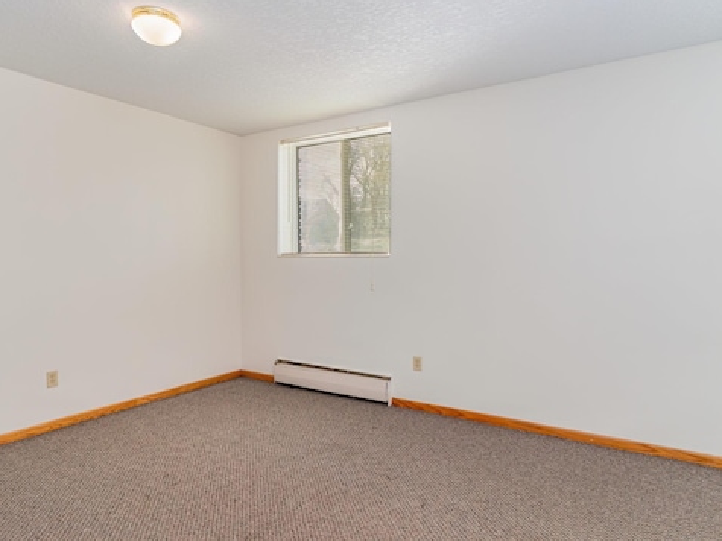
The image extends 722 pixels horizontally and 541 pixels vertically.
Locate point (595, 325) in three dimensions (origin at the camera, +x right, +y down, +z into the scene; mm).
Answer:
(1480, 350, 2884)

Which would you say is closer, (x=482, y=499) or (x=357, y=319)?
(x=482, y=499)

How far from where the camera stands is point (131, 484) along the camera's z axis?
2288 mm

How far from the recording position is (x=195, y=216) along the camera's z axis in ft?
13.3

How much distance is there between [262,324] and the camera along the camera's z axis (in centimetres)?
438

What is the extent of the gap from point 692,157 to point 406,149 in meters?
1.82

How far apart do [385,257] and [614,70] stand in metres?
1.97

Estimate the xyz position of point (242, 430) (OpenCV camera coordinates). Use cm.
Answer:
(-81, 109, 305)

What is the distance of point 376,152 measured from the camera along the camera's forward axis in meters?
3.77

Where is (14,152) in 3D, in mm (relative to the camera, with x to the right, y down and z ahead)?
(-2230, -758, 2831)

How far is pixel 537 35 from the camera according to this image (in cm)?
243

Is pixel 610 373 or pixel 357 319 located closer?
pixel 610 373

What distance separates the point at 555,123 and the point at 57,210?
343 cm

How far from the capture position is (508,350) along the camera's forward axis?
125 inches

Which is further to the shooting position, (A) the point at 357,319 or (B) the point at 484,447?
(A) the point at 357,319

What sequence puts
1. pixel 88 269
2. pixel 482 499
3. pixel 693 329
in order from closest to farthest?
pixel 482 499
pixel 693 329
pixel 88 269

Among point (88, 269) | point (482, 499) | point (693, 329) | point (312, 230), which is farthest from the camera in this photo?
point (312, 230)

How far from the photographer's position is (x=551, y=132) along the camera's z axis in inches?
118

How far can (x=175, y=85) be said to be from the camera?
308cm

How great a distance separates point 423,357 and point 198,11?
2.68 meters

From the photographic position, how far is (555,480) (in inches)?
93.7

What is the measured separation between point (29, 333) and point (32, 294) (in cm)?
26

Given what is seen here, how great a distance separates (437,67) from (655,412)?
2.48 meters
